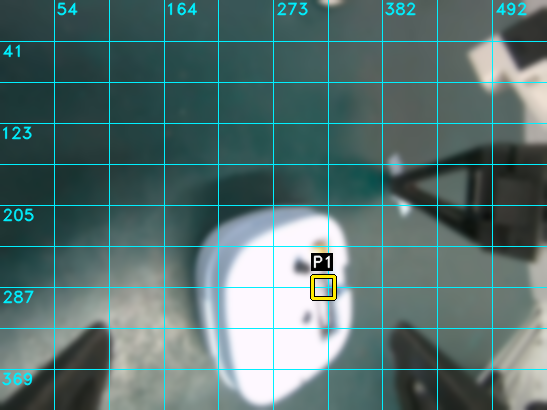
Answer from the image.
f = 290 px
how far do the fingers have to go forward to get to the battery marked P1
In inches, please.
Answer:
2.5 in
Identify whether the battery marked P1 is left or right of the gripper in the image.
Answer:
Right
